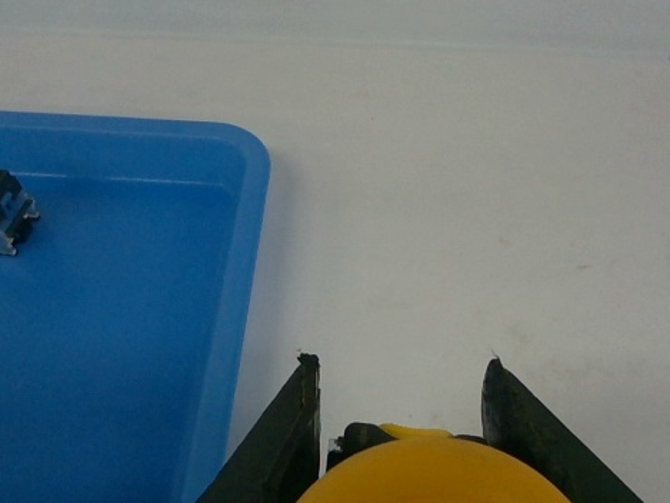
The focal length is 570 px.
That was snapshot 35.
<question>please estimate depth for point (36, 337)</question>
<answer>0.281 metres</answer>
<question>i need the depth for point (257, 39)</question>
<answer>0.453 metres</answer>
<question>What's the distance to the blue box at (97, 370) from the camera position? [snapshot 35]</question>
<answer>0.271 metres</answer>
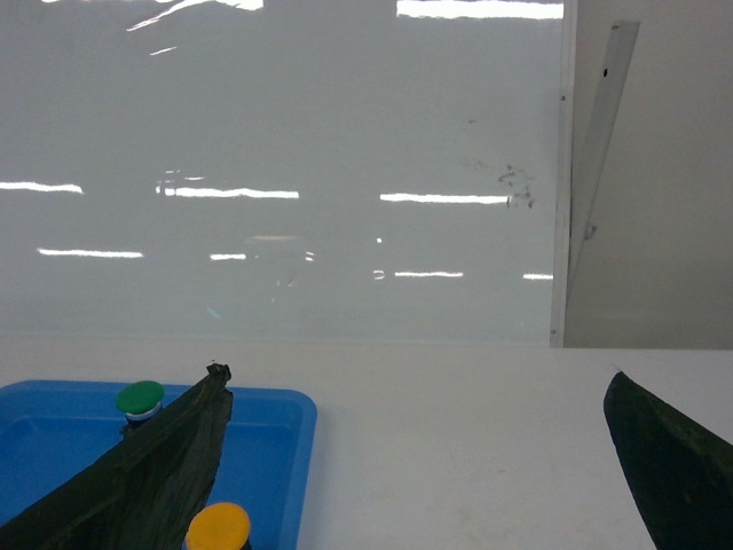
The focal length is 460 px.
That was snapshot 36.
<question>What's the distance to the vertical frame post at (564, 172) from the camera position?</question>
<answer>0.592 metres</answer>
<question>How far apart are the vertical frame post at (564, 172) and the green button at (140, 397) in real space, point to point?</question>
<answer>0.541 metres</answer>
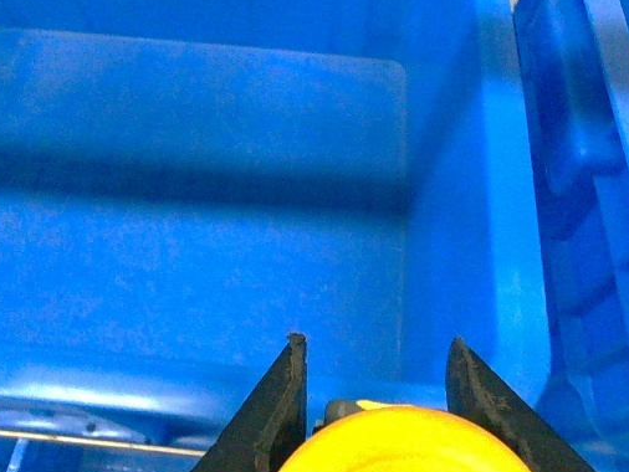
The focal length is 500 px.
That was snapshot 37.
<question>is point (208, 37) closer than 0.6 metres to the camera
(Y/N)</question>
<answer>Y</answer>
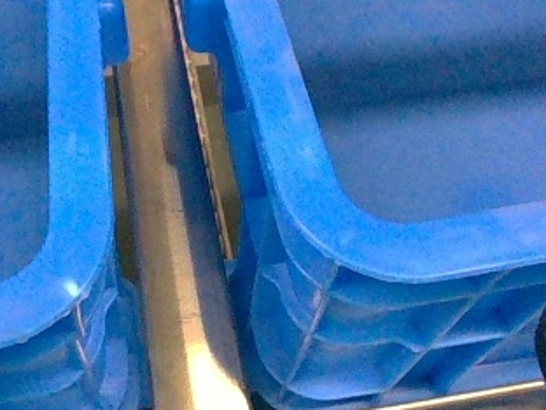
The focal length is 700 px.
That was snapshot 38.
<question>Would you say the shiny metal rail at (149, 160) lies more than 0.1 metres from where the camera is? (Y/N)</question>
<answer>Y</answer>
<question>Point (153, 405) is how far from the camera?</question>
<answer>0.281 metres</answer>
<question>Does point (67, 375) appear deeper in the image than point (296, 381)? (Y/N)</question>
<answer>N</answer>
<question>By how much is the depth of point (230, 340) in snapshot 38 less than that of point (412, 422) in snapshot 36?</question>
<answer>0.180 metres</answer>
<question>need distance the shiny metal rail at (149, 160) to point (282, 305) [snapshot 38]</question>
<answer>0.132 metres</answer>
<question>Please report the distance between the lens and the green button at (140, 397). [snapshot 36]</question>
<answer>0.381 metres</answer>
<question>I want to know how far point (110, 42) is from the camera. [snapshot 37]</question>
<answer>0.420 metres</answer>
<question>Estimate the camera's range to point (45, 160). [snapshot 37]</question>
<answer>0.370 metres</answer>
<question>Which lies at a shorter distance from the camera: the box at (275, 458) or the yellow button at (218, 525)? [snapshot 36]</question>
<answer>the yellow button</answer>
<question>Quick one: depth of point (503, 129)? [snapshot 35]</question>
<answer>0.389 metres</answer>
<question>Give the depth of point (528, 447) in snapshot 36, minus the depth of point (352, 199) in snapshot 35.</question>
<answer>0.110 metres</answer>
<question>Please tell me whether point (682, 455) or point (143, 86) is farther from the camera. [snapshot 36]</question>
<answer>point (143, 86)</answer>
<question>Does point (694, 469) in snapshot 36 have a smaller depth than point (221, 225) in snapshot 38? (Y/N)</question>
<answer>Y</answer>
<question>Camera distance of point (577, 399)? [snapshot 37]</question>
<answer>0.203 metres</answer>
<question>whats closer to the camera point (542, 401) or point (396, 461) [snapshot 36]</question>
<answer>point (396, 461)</answer>
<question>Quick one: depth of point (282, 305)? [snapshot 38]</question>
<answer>0.245 metres</answer>
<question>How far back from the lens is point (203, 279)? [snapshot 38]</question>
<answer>0.313 metres</answer>
